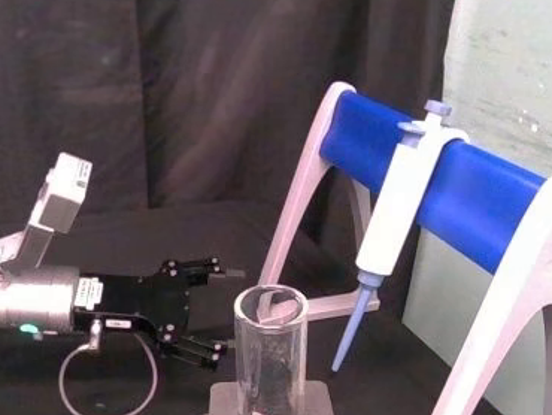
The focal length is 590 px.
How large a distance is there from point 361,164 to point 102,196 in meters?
0.50

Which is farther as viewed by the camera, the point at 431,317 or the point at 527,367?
the point at 431,317

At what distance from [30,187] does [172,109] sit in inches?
9.57

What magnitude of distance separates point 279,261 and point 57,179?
315 millimetres

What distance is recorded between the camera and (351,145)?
56.1cm

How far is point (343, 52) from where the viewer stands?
3.106 ft

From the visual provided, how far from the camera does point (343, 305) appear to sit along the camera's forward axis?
720 mm

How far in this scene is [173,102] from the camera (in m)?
0.89

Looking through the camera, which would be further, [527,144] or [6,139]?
[527,144]

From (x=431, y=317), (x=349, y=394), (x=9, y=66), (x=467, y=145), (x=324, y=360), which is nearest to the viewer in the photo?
(x=467, y=145)

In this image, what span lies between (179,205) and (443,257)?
48.1 cm

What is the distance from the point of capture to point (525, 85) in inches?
33.99

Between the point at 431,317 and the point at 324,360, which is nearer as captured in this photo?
the point at 324,360

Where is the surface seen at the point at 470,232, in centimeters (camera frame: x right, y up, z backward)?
(13.4, -1.7, -42.0)

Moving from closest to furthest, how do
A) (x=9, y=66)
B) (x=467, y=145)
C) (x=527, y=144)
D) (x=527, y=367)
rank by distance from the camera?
(x=467, y=145) < (x=9, y=66) < (x=527, y=144) < (x=527, y=367)

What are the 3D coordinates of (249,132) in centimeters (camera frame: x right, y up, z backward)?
(-4.3, 12.1, -95.2)

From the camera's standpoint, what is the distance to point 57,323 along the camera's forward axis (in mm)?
471

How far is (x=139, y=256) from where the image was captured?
80.0 centimetres

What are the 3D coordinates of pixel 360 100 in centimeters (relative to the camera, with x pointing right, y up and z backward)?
(7.8, 10.0, -56.0)

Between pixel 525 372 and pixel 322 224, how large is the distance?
41.1 cm

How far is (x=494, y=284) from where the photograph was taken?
385 mm

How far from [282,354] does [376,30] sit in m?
0.88

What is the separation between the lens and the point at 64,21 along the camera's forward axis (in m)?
0.77
